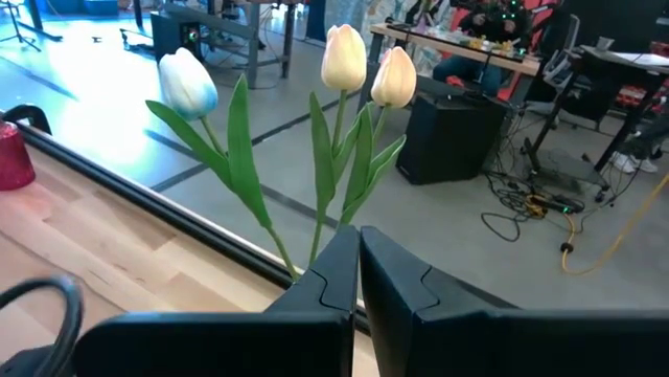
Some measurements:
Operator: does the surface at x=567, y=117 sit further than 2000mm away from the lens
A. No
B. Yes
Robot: B
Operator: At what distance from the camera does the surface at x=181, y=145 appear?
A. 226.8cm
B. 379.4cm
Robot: A
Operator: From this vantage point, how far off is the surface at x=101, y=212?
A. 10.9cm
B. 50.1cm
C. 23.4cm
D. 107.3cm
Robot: B
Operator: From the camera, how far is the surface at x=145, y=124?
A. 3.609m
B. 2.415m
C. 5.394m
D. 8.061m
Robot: B
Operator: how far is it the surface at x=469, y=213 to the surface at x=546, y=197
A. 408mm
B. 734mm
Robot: B
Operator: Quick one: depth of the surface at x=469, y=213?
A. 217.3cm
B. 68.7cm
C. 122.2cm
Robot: A
